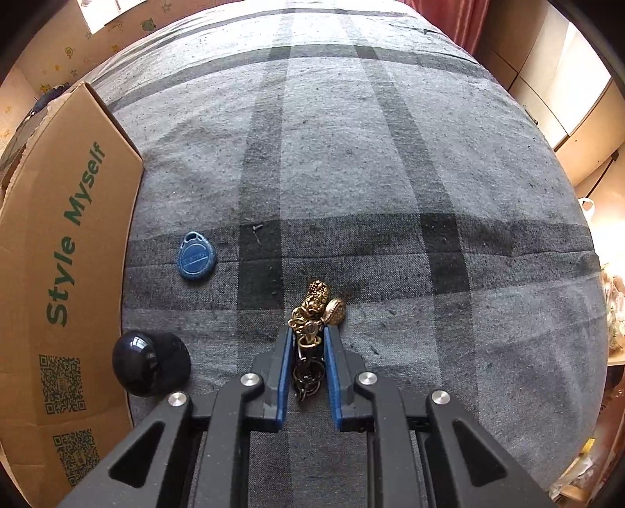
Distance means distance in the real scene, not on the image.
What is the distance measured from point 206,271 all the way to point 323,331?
0.079 meters

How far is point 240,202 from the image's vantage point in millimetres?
152

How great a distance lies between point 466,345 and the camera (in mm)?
119

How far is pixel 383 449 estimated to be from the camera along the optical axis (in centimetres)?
4.7

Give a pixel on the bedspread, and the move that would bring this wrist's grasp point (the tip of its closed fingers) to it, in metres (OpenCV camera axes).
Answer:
(391, 176), offset (0.057, -0.103, 0.023)

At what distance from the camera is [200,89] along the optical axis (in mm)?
207

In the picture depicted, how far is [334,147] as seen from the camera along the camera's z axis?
0.533 ft

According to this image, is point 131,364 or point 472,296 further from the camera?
point 472,296

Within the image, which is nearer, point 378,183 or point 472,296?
point 472,296

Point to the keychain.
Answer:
(313,332)

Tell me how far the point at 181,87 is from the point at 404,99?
27.5cm

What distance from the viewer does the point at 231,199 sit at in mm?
154

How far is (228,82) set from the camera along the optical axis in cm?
20.4

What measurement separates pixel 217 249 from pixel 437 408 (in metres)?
0.143

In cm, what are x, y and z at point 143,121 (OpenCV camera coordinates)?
(-20.1, -18.4, 19.9)

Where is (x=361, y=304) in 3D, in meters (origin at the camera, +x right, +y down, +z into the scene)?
(0.030, 0.019, 0.133)

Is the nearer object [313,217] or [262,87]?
[313,217]

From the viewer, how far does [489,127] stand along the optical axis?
0.543 feet

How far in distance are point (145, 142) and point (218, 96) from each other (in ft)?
0.305
